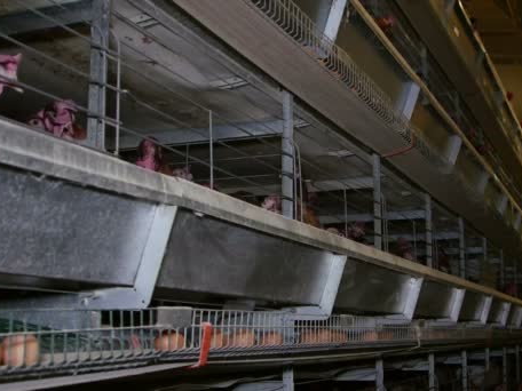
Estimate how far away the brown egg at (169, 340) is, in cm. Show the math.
Endpoints: (154, 340), (185, 340)
True size ≈ 9.3 cm
Size in the image = 185 − 154 = 31 px
Focal length ≈ 710 px
Depth = focal length × true size ÷ size in the image = 710 × 9.3 ÷ 31 = 213.0 cm
